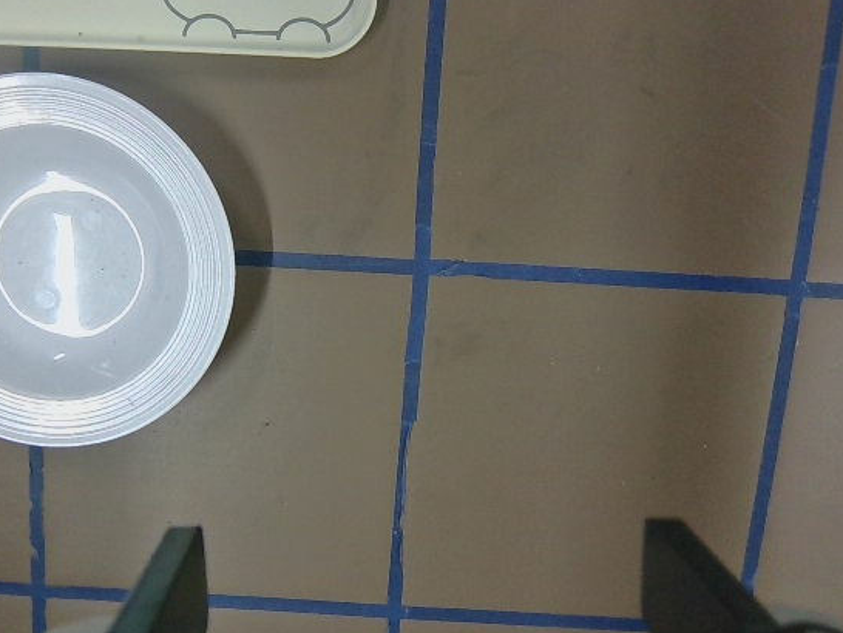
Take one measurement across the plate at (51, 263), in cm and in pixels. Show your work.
True span: about 22.1 cm
Edge pixels: (51, 74), (51, 445)
Span in the image = 445 - 74 = 371 px
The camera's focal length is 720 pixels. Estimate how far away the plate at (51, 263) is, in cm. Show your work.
Distance from the camera = focal length * true span / span in the image = 720 * 22.1 / 371 = 42.9 cm
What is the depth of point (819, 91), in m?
0.430
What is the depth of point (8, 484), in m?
0.479
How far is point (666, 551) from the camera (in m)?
0.134
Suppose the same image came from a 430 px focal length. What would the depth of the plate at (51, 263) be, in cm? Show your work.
Distance from the camera = focal length * true span / span in the image = 430 * 22.1 / 371 = 25.6 cm
